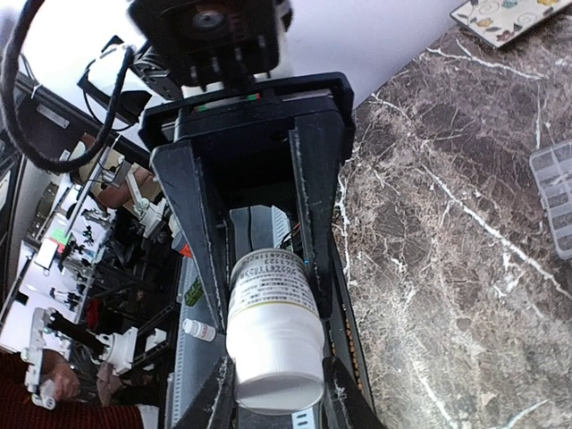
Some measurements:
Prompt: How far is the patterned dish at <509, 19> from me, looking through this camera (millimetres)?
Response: ~358 mm

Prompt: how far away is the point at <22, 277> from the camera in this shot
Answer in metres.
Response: ~2.449 m

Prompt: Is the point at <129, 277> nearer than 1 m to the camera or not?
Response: no

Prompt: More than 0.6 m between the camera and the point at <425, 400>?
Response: no

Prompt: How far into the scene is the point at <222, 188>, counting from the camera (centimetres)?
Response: ~15.2 cm

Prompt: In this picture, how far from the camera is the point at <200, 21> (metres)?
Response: ~0.065 m

